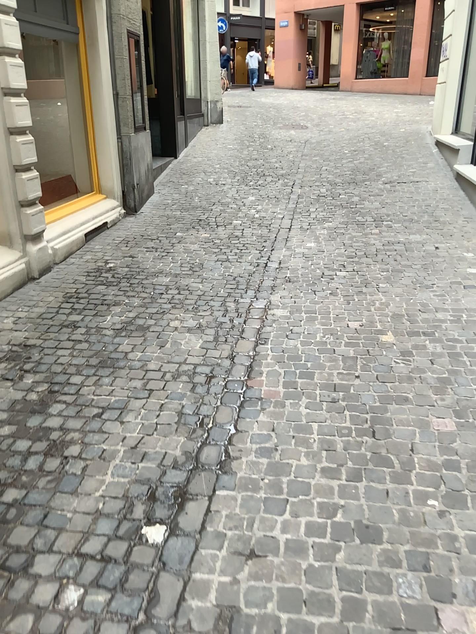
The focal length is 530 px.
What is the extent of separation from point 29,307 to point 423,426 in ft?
9.54

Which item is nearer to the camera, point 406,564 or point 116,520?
point 406,564

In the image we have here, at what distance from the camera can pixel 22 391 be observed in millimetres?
2906

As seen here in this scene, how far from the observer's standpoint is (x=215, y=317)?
12.6ft

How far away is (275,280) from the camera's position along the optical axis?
4.50 m

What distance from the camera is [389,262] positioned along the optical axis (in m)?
4.82

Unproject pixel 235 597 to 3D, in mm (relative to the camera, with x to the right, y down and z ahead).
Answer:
(-5, 938, 1725)

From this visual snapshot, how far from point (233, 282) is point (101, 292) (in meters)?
1.08

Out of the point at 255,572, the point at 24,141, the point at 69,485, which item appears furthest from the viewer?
the point at 24,141

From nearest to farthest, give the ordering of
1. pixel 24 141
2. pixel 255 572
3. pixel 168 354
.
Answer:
1. pixel 255 572
2. pixel 168 354
3. pixel 24 141

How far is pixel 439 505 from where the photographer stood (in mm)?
2061

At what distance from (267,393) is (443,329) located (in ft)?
4.69

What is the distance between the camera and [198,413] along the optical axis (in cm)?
271

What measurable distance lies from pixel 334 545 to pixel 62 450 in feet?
4.21

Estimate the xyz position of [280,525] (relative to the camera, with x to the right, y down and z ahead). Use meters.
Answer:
(0.16, 0.81, 2.00)

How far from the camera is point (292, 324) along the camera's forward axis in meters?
3.70

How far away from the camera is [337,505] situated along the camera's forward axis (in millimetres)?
2076

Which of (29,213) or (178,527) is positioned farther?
(29,213)

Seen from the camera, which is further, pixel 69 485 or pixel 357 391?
pixel 357 391

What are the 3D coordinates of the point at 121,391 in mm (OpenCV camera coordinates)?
(-635, 448, 2904)

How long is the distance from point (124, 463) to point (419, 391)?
1.58m

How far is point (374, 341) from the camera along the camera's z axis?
11.2 ft

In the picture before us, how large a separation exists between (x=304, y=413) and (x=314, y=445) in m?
0.27
